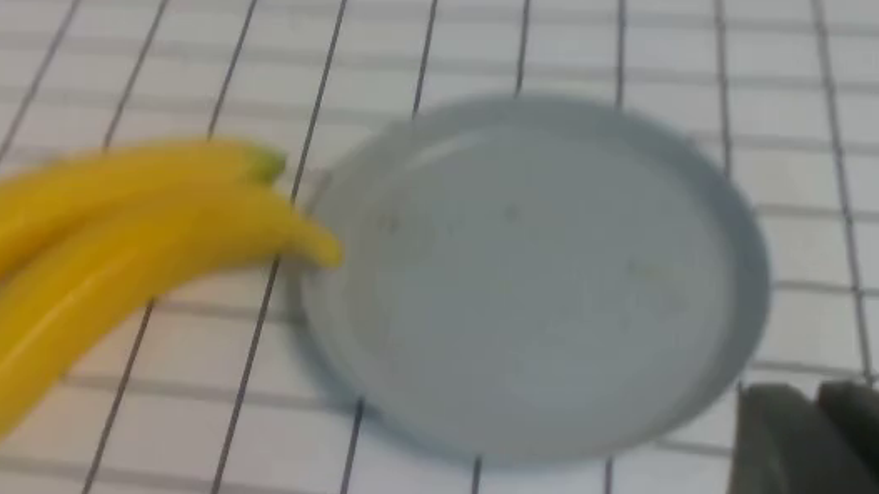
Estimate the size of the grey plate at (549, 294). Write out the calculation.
Physical size ≈ 18.7 cm
Opposite edges: (302, 279), (768, 279)
Size in pixels = 768 − 302 = 466 px
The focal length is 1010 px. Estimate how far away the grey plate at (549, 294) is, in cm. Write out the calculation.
Distance from the camera = focal length × physical size / size in pixels = 1010 × 18.7 / 466 = 40.5 cm
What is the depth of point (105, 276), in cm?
40.0
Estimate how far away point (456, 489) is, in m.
0.378
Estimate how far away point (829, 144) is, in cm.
46.1
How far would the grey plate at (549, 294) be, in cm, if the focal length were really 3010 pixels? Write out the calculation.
Distance from the camera = focal length × physical size / size in pixels = 3010 × 18.7 / 466 = 120.8 cm
